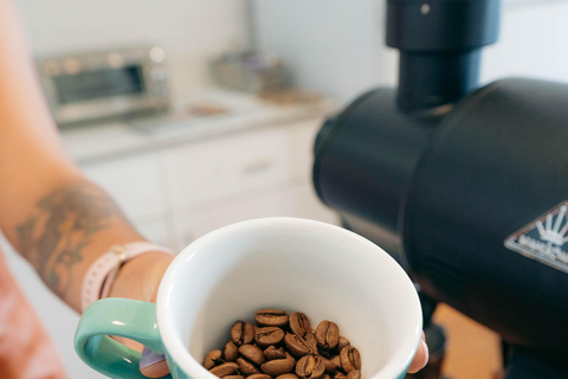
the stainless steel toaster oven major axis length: 0.4 metres
